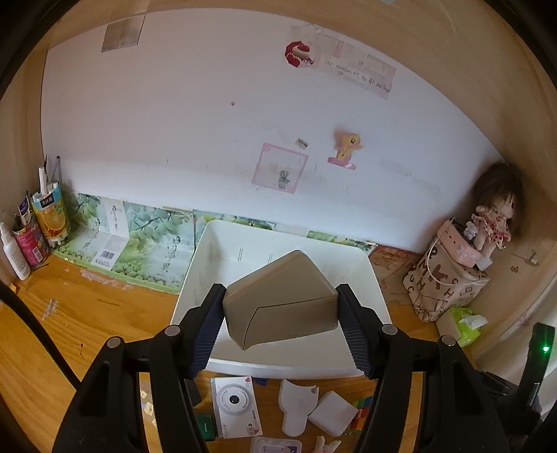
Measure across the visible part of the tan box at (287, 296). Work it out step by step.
Actual size ≈ 5.5 cm
Endpoints: (223, 312), (332, 286)
Size in the image = √((332 - 223)² + (312 - 286)²) = 112 px
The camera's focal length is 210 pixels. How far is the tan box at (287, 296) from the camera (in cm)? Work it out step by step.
Depth = focal length · actual size / size in the image = 210 · 5.5 / 112 = 10.3 cm
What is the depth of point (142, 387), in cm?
17.0
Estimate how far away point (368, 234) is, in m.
0.411
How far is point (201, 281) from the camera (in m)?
0.348
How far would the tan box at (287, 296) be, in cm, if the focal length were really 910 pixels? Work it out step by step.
Depth = focal length · actual size / size in the image = 910 · 5.5 / 112 = 44.7 cm
